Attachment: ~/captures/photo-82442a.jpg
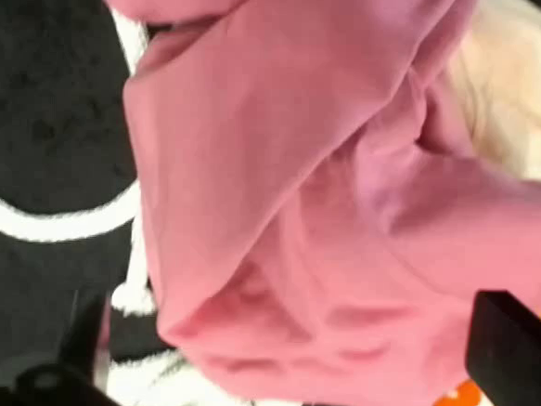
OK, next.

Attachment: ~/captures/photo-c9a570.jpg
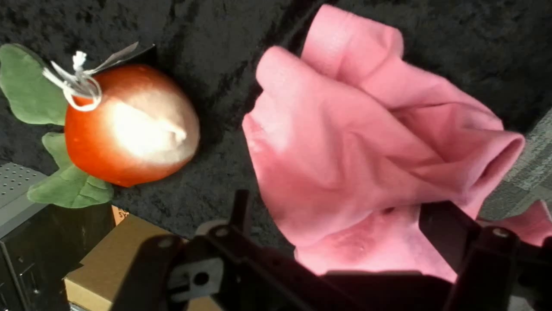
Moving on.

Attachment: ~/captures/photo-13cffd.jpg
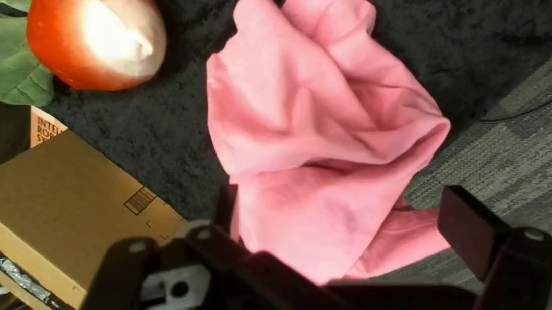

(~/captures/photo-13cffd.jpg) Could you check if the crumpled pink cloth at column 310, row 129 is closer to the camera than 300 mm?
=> yes
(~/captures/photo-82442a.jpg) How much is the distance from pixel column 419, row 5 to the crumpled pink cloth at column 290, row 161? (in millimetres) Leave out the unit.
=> 66
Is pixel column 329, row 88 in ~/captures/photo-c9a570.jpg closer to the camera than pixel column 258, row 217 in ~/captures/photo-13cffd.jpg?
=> yes
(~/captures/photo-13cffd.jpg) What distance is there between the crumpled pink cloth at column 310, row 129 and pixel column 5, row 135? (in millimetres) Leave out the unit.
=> 1644
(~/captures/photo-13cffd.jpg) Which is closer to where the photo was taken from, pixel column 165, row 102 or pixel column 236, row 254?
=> pixel column 236, row 254
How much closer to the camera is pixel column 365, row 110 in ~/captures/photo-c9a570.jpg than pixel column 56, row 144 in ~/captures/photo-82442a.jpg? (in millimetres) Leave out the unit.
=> 180
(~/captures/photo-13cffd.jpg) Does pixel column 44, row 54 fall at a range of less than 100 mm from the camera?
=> no
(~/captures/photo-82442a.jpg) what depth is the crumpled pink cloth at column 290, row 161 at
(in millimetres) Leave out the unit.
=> 244
